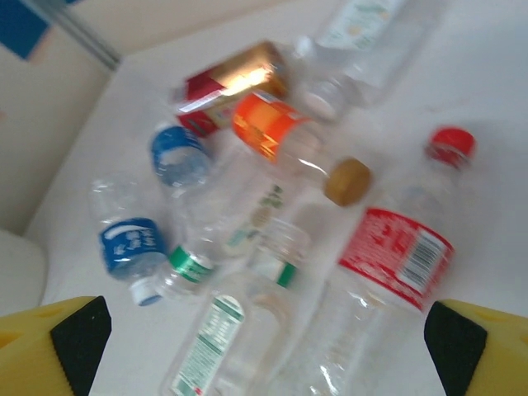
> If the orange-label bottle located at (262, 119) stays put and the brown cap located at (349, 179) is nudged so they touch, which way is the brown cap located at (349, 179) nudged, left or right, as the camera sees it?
left
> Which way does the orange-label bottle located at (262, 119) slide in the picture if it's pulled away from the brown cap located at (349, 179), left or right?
left
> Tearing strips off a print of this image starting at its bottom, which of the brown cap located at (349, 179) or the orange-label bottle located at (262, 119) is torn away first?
the brown cap
